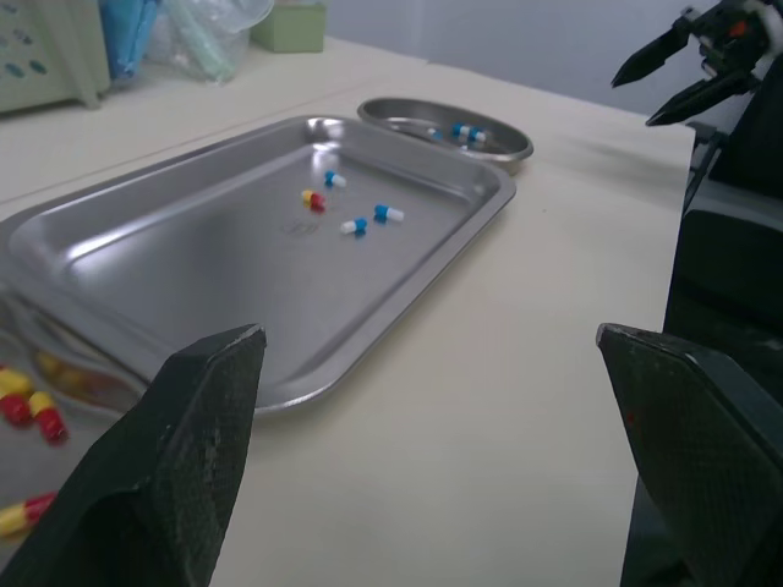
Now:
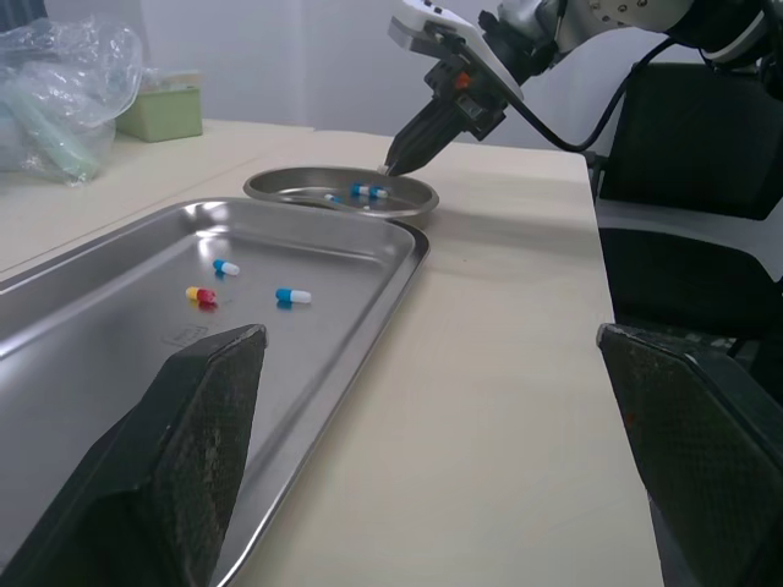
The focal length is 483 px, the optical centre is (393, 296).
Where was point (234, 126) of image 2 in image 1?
[352, 47]
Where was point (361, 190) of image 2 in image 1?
[462, 129]
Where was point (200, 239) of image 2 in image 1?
[315, 151]
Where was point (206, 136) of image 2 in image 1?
[325, 53]
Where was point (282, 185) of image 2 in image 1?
[391, 113]
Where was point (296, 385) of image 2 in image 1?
[382, 283]
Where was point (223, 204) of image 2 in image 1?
[339, 123]
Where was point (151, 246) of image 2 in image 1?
[274, 150]
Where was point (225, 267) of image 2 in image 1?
[335, 178]
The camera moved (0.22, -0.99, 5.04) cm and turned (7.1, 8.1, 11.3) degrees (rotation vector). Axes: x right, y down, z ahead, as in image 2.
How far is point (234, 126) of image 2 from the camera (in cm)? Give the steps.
Match in image 1: (352, 47)
Lens distortion: small
Corrected for the turn = (352, 47) rotated by (-7.1, -8.1, -11.3) degrees = (245, 131)
Shift in x = 245 - 234 = 11 px
Pixels from centre = 245 - 393 = -148 px
Depth = (focal length * move right - pixels from centre * move ahead) / shift = (483 * 0.22 - (-148) * 5.04) / 11 = (106.26 - (-745.92)) / 11 = 852.18 / 11 = 77.5 cm
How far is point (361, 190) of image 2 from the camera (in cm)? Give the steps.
Match in image 1: (462, 129)
Lens distortion: small
Corrected for the turn = (462, 129) rotated by (-7.1, -8.1, -11.3) degrees = (366, 191)
Shift in x = 366 - 361 = 5 px, too small to triangulate
Depth ~ 47.2 cm
